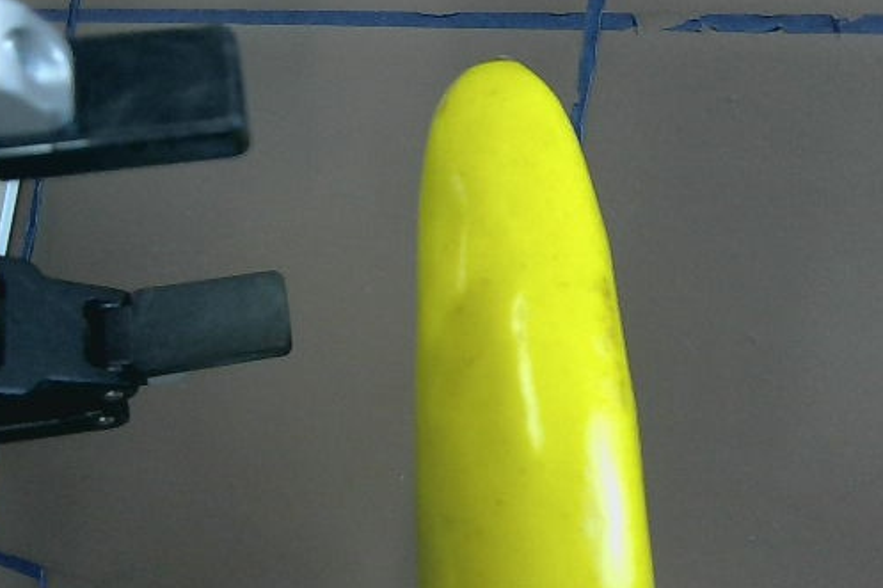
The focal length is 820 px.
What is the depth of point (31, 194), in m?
0.611
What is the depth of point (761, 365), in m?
0.414
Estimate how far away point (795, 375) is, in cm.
40.8
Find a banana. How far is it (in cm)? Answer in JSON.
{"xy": [537, 576], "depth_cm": 11.9}
